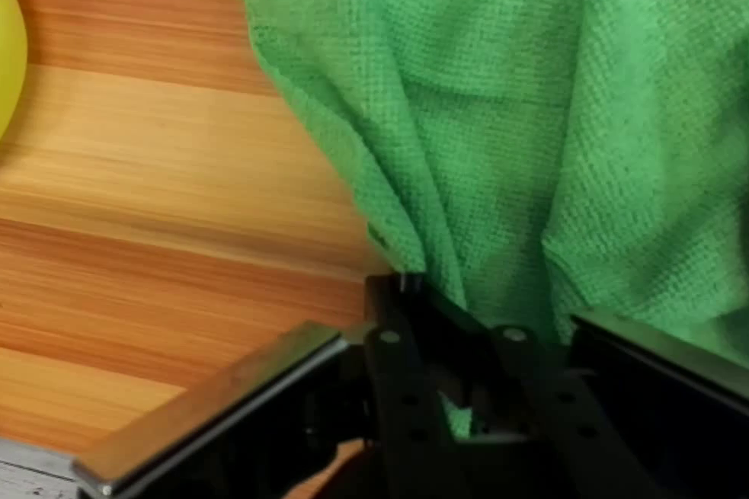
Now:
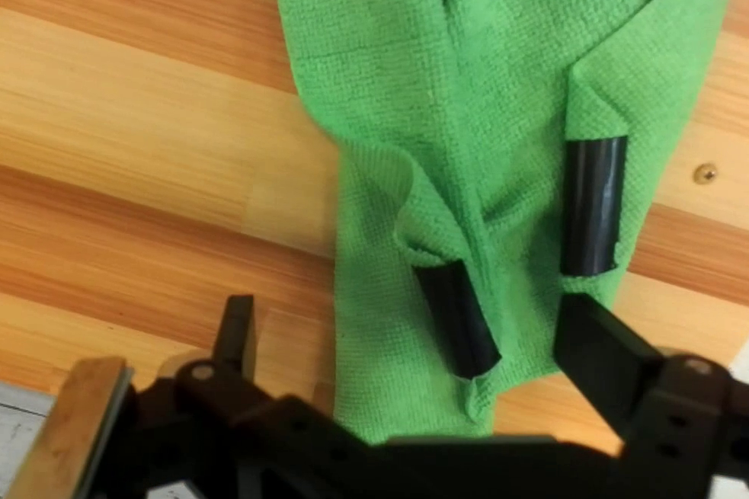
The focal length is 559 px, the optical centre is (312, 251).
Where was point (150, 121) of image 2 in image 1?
[248, 169]
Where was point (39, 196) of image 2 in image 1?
[140, 265]
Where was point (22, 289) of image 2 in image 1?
[132, 366]
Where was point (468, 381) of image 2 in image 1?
moved
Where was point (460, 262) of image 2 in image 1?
moved
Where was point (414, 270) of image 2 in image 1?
moved
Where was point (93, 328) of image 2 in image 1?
hidden
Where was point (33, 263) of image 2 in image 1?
[140, 338]
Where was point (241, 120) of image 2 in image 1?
hidden
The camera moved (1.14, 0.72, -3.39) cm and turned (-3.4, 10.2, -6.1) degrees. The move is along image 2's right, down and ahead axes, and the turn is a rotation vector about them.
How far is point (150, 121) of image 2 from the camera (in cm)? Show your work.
In image 1: (248, 169)
Lens distortion: small
With the camera's turn undone = (248, 169) rotated by (3.4, -10.2, 6.1) degrees = (154, 119)
Disparity in x = 154 - 150 = 4 px, too small to triangulate
Estimated depth ≈ 21.8 cm
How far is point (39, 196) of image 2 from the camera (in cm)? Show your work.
In image 1: (140, 265)
Lens distortion: small
With the camera's turn undone = (140, 265) rotated by (3.4, -10.2, 6.1) degrees = (25, 206)
Disparity in x = 25 - 39 = -14 px
Pixels from centre = 25 - 312 = -287 px
Depth = (focal length * move right - pixels from centre * move ahead) / disparity = (559 * 1.14 - (-287) * (-3.39)) / (-14) = (637.26 - 972.93) / (-14) = -335.67 / (-14) = 24.0 cm
